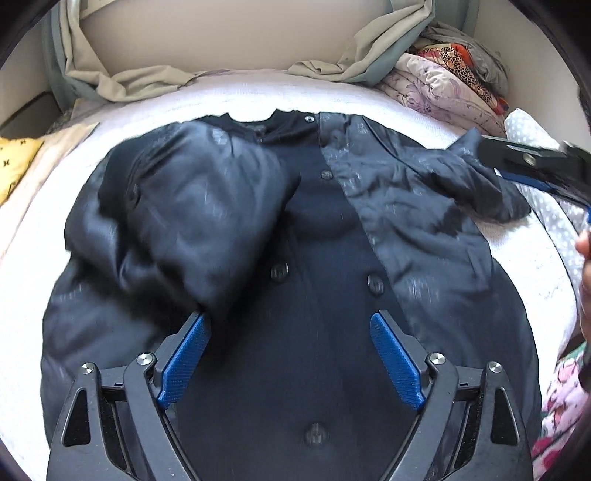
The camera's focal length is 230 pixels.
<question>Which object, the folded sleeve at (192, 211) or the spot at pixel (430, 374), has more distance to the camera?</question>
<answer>the folded sleeve at (192, 211)</answer>
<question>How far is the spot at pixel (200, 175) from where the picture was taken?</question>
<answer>about 131 mm</answer>
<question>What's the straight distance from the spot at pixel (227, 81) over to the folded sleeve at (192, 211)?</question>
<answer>about 712 mm</answer>
